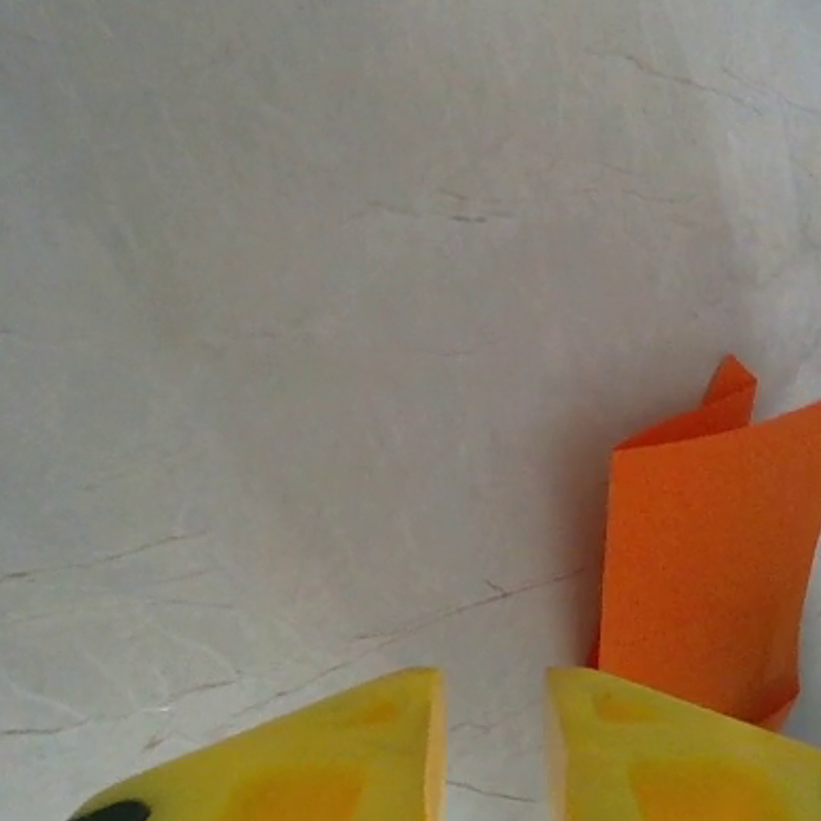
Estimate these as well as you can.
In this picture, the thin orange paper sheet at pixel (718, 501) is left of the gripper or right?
From the hand's current position, the thin orange paper sheet is to the right.
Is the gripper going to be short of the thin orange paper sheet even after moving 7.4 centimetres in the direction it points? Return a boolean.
true
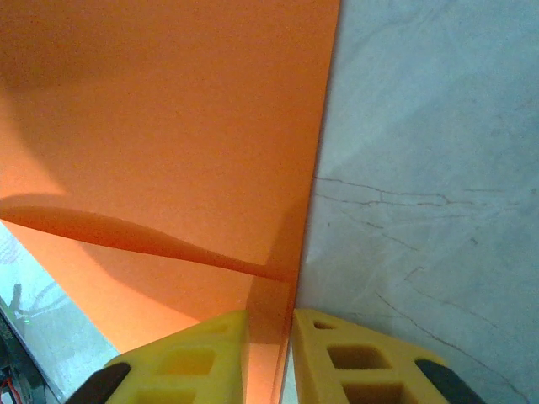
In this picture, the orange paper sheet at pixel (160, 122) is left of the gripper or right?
From the hand's current position, the orange paper sheet is to the left.
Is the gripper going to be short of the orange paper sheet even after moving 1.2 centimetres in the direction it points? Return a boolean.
true
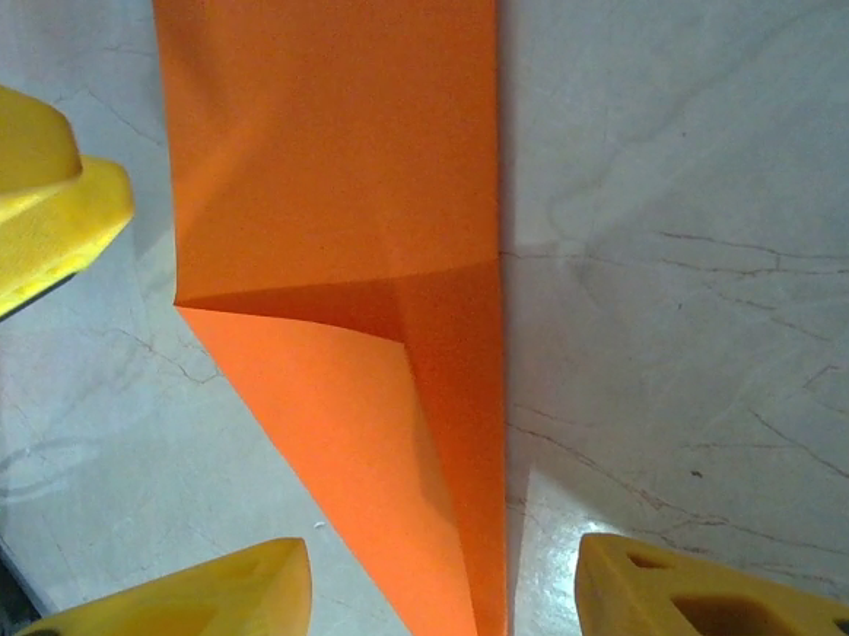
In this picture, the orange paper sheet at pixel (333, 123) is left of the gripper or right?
From the hand's current position, the orange paper sheet is to the left.
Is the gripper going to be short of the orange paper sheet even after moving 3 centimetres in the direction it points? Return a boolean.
true
